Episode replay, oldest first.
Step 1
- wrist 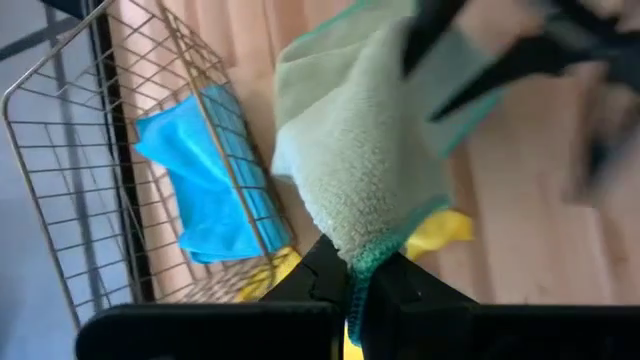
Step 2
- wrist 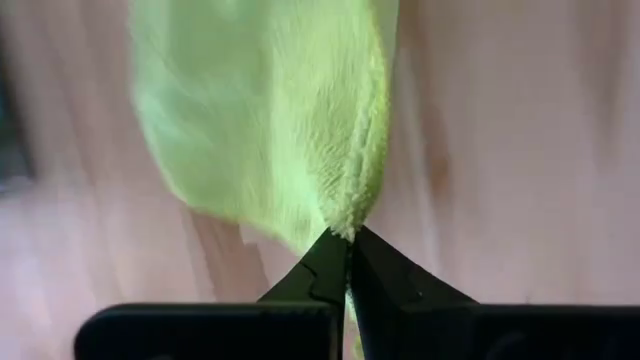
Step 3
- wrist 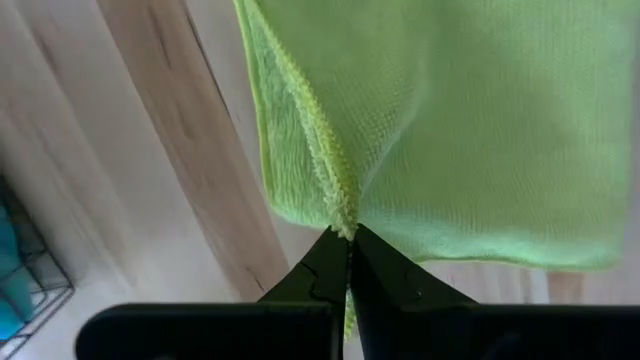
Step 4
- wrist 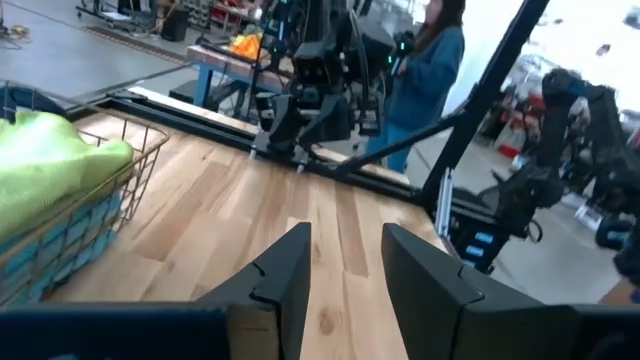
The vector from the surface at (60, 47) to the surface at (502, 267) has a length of 4743 millimetres.
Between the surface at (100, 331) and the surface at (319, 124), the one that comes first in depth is the surface at (100, 331).
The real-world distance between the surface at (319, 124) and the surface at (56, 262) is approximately 299 millimetres.
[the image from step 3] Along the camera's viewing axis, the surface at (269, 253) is 182 millimetres out.
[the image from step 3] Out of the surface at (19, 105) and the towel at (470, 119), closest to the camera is the towel at (470, 119).
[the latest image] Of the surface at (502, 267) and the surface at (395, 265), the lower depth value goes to the surface at (395, 265).
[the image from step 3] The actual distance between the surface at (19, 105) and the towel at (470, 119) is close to 235 millimetres.
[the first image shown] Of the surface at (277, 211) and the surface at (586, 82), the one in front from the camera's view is the surface at (586, 82).
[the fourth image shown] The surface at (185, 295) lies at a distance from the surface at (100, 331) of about 339 millimetres.
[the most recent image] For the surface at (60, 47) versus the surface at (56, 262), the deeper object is the surface at (60, 47).
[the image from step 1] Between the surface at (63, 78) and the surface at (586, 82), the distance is 632 millimetres.
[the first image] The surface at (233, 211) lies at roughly 357 millimetres from the camera.
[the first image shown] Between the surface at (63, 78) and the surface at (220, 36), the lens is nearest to the surface at (220, 36).
